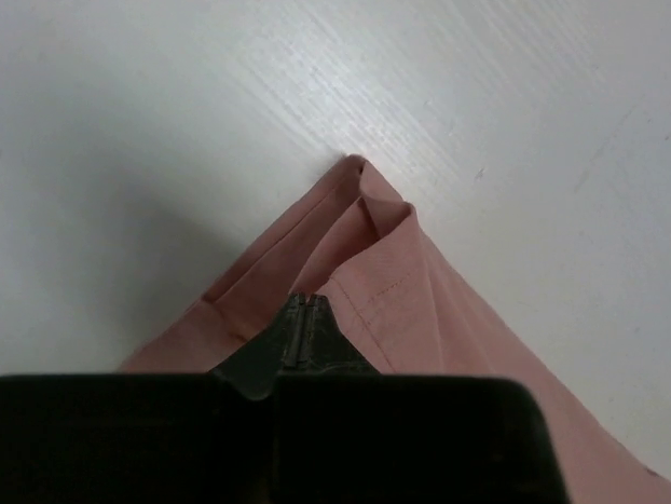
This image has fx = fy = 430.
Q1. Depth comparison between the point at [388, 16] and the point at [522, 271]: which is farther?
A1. point at [522, 271]

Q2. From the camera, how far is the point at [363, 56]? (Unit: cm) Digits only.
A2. 20.5

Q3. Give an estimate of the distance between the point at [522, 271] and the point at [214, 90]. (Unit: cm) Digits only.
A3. 20.0

